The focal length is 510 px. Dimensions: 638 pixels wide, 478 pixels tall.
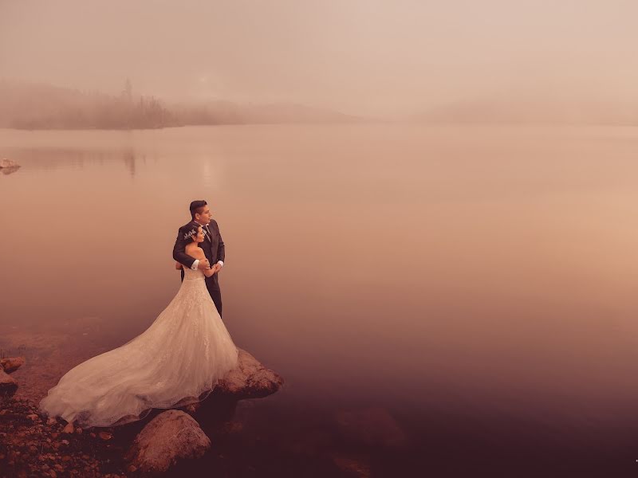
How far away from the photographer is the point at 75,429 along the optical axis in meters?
6.61

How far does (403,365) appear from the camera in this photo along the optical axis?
9.25 m

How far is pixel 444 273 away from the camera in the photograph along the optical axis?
15.2 meters

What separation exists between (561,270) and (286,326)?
9.76 meters

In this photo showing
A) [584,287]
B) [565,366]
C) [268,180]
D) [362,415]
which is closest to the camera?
[362,415]

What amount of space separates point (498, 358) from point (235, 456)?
209 inches

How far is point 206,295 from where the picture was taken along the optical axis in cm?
793

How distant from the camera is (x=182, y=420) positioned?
22.0ft

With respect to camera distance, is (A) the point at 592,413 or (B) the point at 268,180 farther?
(B) the point at 268,180

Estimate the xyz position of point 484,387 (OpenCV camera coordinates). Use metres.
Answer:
(2.80, 2.51, 8.47)

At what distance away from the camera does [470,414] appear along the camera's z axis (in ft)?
25.4

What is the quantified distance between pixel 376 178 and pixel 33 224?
28648mm

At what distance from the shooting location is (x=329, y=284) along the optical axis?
14.2 m

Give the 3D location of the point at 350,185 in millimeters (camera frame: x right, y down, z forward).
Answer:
(2473, -4204, 39478)

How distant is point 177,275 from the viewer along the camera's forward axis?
47.0 feet

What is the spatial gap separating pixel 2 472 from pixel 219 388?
2.97 m

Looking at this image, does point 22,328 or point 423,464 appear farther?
point 22,328

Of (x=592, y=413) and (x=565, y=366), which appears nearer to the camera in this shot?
(x=592, y=413)

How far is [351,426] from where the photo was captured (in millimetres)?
7408

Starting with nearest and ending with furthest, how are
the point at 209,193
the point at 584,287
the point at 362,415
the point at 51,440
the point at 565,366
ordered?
the point at 51,440
the point at 362,415
the point at 565,366
the point at 584,287
the point at 209,193

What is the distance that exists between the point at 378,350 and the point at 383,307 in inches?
98.6

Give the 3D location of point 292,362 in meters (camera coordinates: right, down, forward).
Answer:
(-0.49, 2.28, 9.31)

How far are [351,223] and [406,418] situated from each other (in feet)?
55.4
